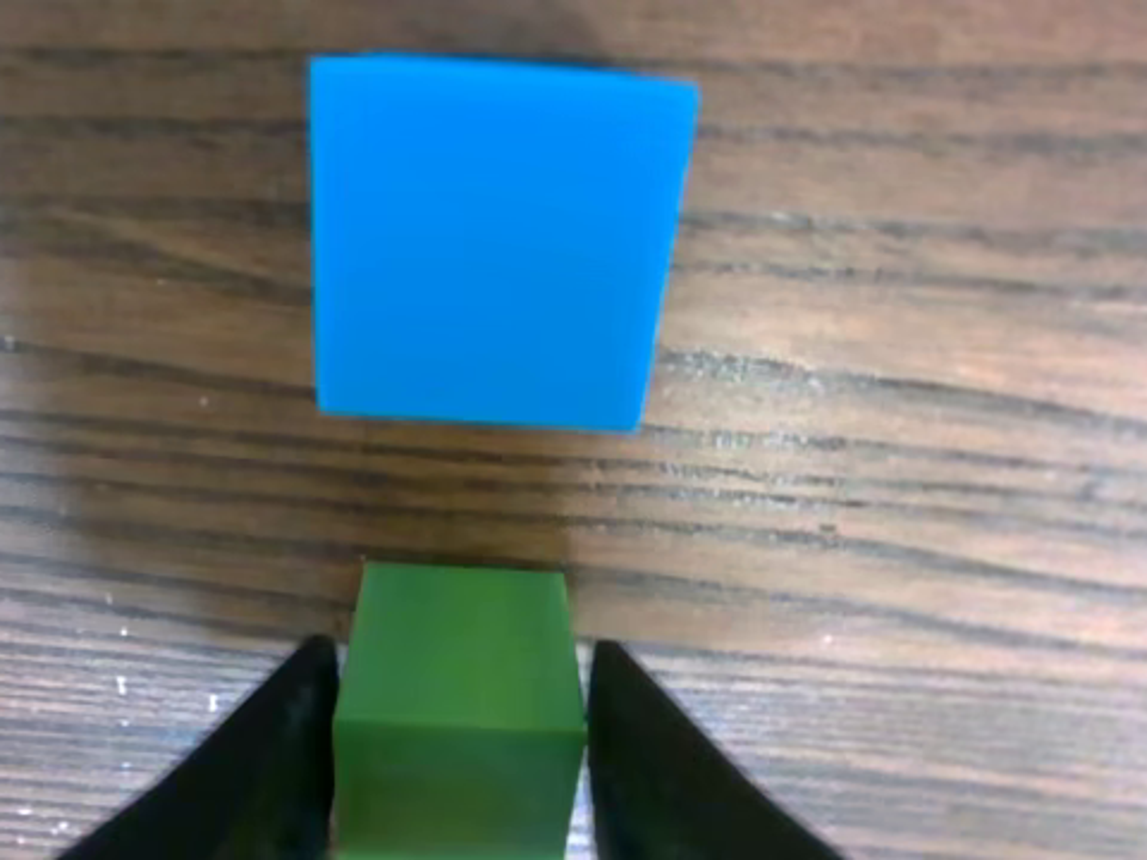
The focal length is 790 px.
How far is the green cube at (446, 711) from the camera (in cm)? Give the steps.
True size: about 2.5 cm
Opposite edges: (335, 711), (584, 711)
Size in the image = 584 - 335 = 249 px
Distance = focal length * true size / size in the image = 790 * 2.5 / 249 = 7.9 cm
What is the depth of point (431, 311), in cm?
6.2
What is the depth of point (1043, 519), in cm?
10.1
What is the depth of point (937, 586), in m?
0.105
